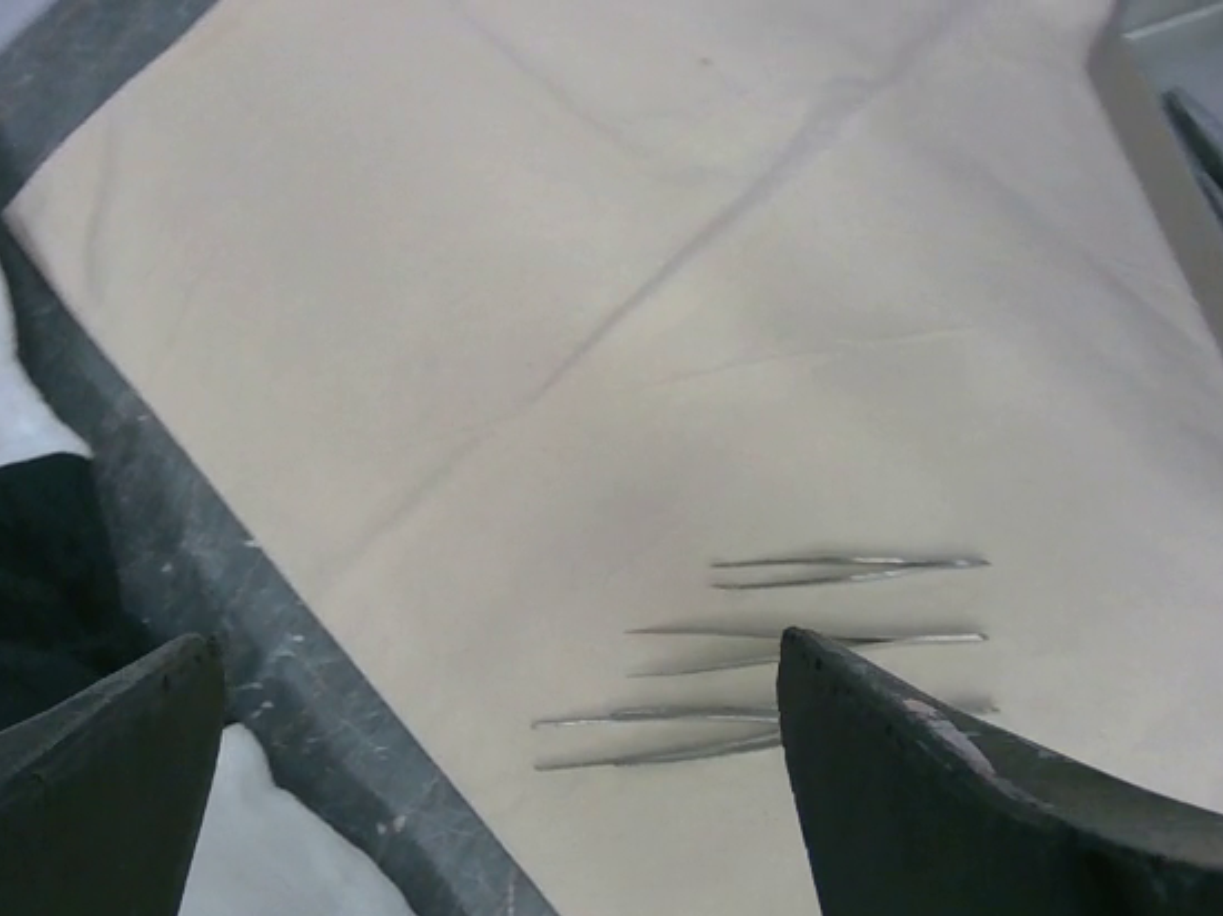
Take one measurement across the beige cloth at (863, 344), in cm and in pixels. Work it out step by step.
Physical span ≈ 37.1 cm
Edges: (401, 715), (1113, 144)
Span in the image = √((1113 − 401)² + (715 − 144)²) = 913 px
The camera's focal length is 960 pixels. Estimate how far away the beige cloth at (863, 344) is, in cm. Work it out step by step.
Distance from the camera = focal length × physical span / span in the image = 960 × 37.1 / 913 = 39.0 cm
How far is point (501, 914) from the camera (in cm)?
37.3
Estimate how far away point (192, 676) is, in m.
0.132
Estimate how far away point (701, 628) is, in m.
0.377
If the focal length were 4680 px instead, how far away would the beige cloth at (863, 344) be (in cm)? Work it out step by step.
Distance from the camera = focal length × physical span / span in the image = 4680 × 37.1 / 913 = 190.2 cm
